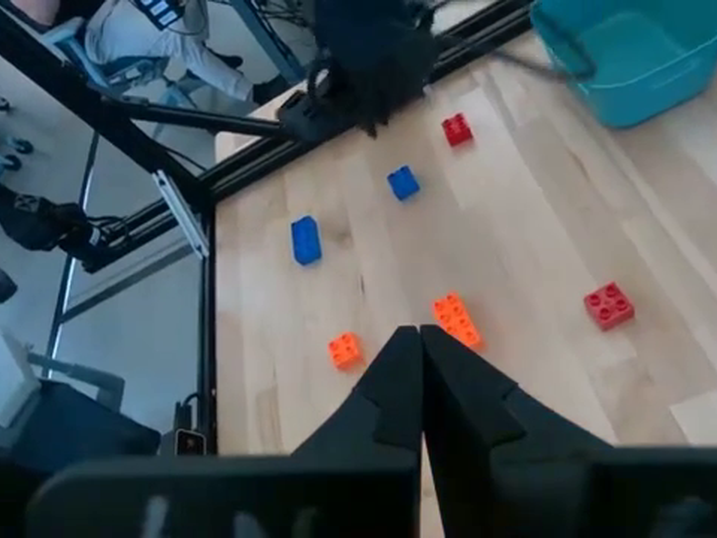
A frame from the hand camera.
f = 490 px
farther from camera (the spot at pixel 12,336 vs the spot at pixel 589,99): the spot at pixel 12,336
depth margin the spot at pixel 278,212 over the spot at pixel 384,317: 18.6 centimetres
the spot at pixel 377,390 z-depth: 7.3 centimetres
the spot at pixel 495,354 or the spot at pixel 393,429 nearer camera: the spot at pixel 393,429
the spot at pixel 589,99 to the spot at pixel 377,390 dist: 55.1 centimetres
